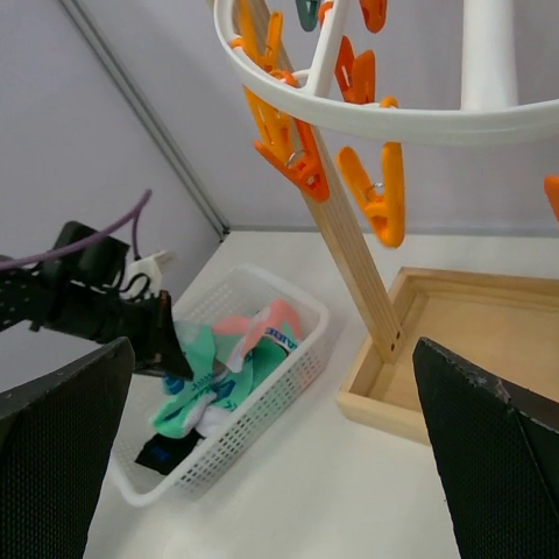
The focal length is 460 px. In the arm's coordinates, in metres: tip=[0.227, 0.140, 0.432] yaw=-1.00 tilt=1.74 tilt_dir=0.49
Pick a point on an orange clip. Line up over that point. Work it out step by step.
Orange clip: pixel (354, 70)
Going straight down, the gripper lands: below the image
Offset right in the image ≈ 0.059 m
Offset up in the image ≈ 0.202 m
Image right, in the arm's axes = (cos(yaw), sin(yaw)) = (cos(-1.00), sin(-1.00)) = (0.540, -0.841)
Image up, in the arm's axes = (-sin(yaw), cos(yaw)) = (0.841, 0.540)
Move = offset right × image right + offset up × image up = 0.059 × (0.540, -0.841) + 0.202 × (0.841, 0.540) = (0.202, 0.059) m
New position = tip + move = (0.227, 0.140) + (0.202, 0.059) = (0.429, 0.199) m
Distance to move = √(0.202² + 0.059²) = 0.210 m
Lined up before moving (within 0.02 m)? 0.210 ≥ 0.02, so no
